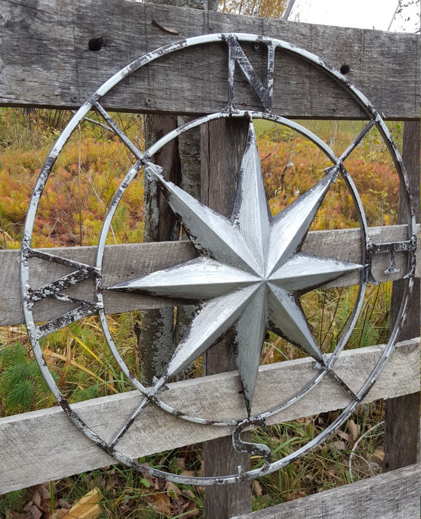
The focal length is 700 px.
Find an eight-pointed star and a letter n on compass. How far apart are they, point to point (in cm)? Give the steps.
Eight-pointed star: pixel (243, 269), depth ≈ 94.4 cm
Letter n on compass: pixel (249, 73), depth ≈ 94.4 cm
Gap across the image ≈ 26.6 cm
Depth gap = 94.4 - 94.4 = 0.0 cm
Straight-line distance = √(gap across the image² + depth gap²) = √(26.6² + 0.0²) = 26.6 cm
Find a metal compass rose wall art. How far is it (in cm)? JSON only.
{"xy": [226, 264], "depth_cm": 94.1}
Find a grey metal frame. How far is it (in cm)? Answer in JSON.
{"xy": [142, 161], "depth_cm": 91.2}
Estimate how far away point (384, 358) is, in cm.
112.0
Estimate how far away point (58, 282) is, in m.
0.882
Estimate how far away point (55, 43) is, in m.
0.860
